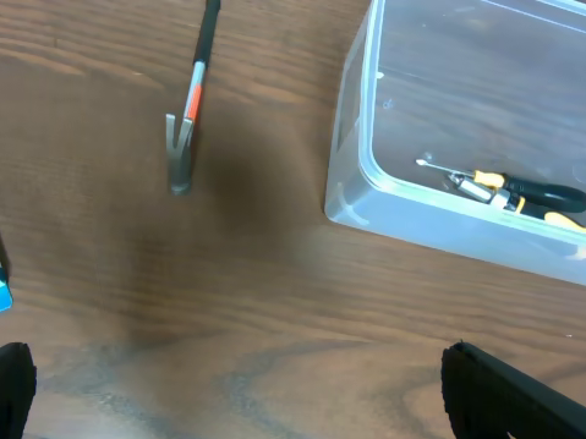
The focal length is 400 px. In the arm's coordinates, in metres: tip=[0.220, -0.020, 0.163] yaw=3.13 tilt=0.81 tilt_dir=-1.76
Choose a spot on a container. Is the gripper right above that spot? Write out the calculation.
Container: at (492, 84)
Going straight down, the gripper lands at: (201, 361)
Gap right in the image ≈ 0.262 m
Gap up in the image ≈ 0.250 m
Image right, in the arm's axes = (cos(yaw), sin(yaw)) = (cos(3.13), sin(3.13)) = (-1.000, 0.012)
Image up, in the arm's axes = (-sin(yaw), cos(yaw)) = (-0.012, -1.000)
Move = gap right × image right + gap up × image up = 0.262 × (-1.000, 0.012) + 0.250 × (-0.012, -1.000) = (-0.265, -0.247) m
New position = tip + move = (0.220, -0.020) + (-0.265, -0.247) = (-0.045, -0.267) m
Distance to move = √((-0.265)² + (-0.247)²) = 0.362 m
Lined up (within 0.02 m)? 0.362 ≥ 0.02, so no
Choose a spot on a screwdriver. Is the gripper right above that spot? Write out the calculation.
Screwdriver: at (560, 197)
Going straight down, the gripper lands at: (201, 361)
Gap right in the image ≈ 0.287 m
Gap up in the image ≈ 0.129 m
Image right, in the arm's axes = (cos(yaw), sin(yaw)) = (cos(3.13), sin(3.13)) = (-1.000, 0.012)
Image up, in the arm's axes = (-sin(yaw), cos(yaw)) = (-0.012, -1.000)
Move = gap right × image right + gap up × image up = 0.287 × (-1.000, 0.012) + 0.129 × (-0.012, -1.000) = (-0.289, -0.126) m
New position = tip + move = (0.220, -0.020) + (-0.289, -0.126) = (-0.069, -0.146) m
Distance to move = √((-0.289)² + (-0.126)²) = 0.315 m
Lined up (within 0.02 m)? 0.315 ≥ 0.02, so no
